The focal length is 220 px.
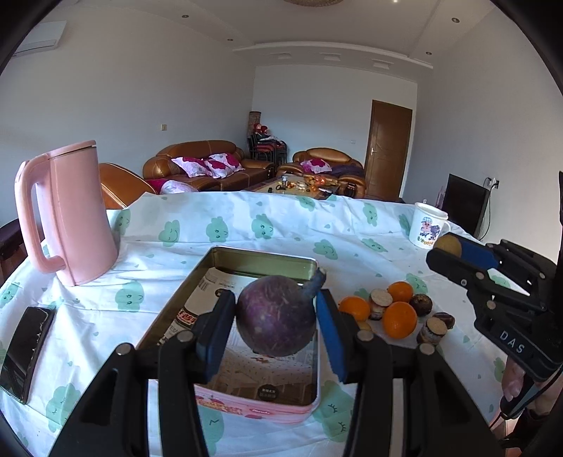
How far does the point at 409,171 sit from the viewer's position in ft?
11.754

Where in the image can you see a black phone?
[26,351]

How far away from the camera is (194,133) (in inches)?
113.44

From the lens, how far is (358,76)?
126.23 inches

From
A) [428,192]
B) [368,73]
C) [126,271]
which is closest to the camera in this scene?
[126,271]

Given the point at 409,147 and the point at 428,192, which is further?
the point at 409,147

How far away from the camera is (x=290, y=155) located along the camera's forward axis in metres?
4.363

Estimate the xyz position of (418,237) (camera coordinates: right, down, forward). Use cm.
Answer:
(35.6, -0.7, 44.9)

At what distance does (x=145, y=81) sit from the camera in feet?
5.654

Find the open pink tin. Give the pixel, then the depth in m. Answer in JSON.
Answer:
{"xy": [260, 256], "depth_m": 0.294}

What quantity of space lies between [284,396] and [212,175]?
8.564 feet

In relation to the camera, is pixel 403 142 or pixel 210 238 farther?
pixel 403 142

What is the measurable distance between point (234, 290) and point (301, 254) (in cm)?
14.9

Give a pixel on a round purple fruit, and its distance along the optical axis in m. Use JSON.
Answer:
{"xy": [276, 316], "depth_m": 0.102}

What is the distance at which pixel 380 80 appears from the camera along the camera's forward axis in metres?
3.088

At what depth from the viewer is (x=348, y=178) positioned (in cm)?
327.2

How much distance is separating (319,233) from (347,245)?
6.7 centimetres

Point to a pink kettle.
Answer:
[67,214]

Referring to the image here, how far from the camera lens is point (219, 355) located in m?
0.077

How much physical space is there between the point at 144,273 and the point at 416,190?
410.9 cm

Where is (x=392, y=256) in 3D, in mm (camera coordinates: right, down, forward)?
(242, 33, 397)
